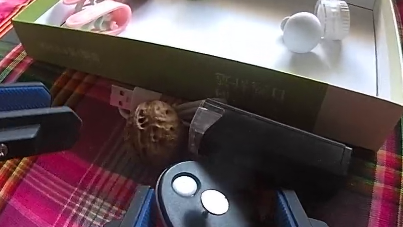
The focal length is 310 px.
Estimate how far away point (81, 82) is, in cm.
18.1
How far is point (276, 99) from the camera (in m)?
0.140
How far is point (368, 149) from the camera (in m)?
0.142
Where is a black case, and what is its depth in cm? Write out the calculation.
Location: (275, 144)
Opposite edges: (191, 125), (345, 178)
Apparent size = √((345 − 191)² + (178 − 125)²) = 163 px
True size ≈ 6.5 cm
Distance = focal length × true size ÷ apparent size = 310 × 6.5 ÷ 163 = 12.4 cm
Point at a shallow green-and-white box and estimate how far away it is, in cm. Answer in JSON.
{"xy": [264, 81], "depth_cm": 13.4}
